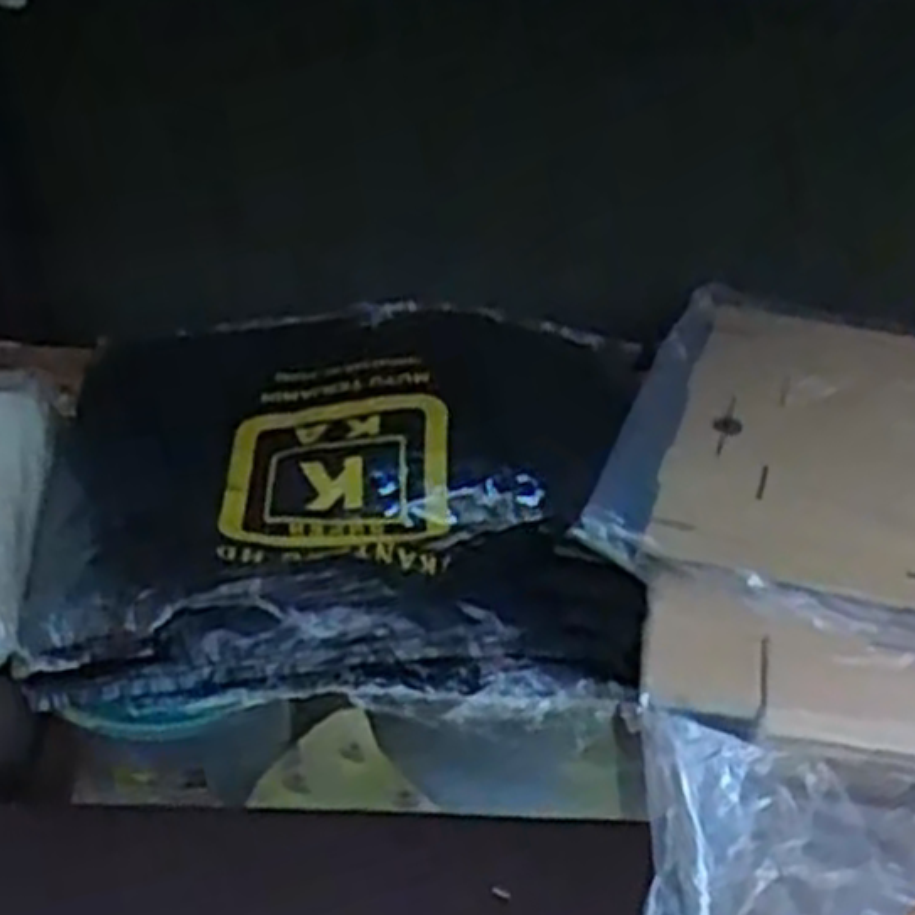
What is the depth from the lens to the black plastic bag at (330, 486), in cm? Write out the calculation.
Opposite edges: (21, 612), (643, 592)
Actual size parallel to the image plane ≈ 41.9 cm
Apparent size = √((643 − 21)² + (612 − 592)²) = 622 px
Focal length ≈ 1300 px
Distance from the camera = focal length × actual size / apparent size = 1300 × 41.9 / 622 = 87.6 cm
